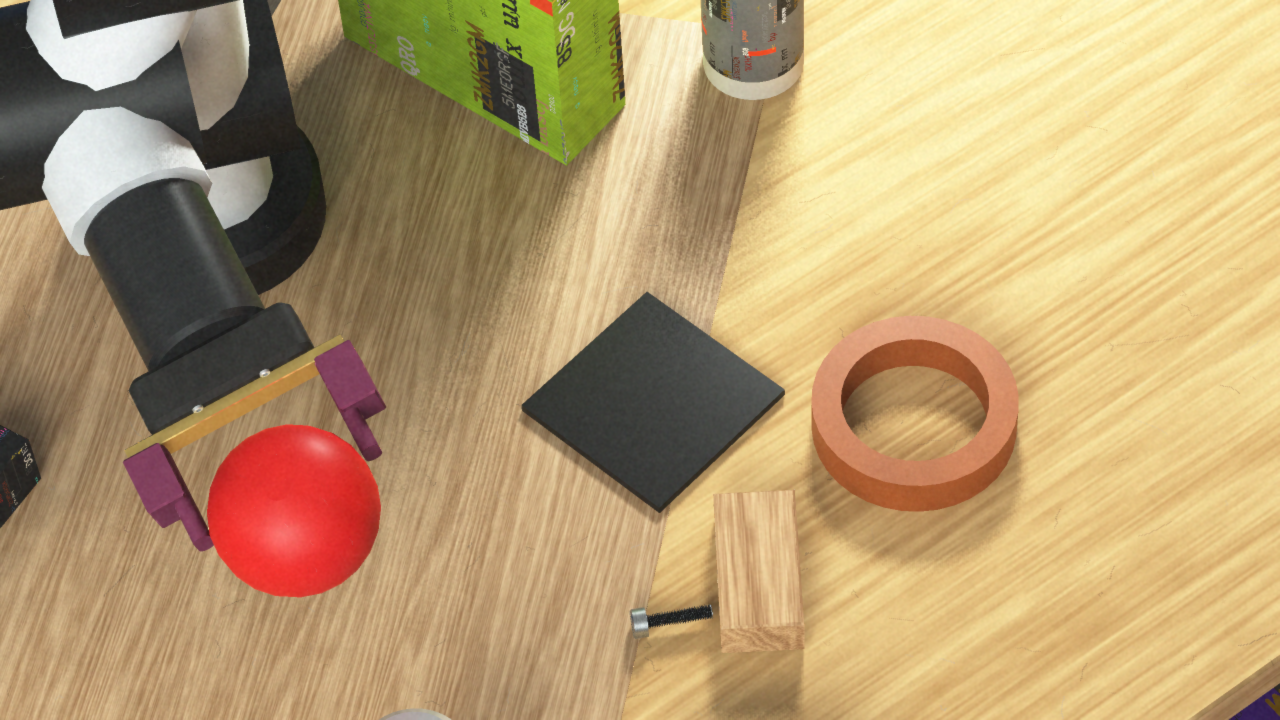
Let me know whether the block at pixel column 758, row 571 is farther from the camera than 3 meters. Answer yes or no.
no
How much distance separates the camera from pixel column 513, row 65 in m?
1.92 meters
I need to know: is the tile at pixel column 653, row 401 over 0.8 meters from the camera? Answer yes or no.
yes
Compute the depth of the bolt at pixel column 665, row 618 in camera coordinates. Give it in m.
1.78 meters
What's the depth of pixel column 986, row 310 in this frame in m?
1.89 meters
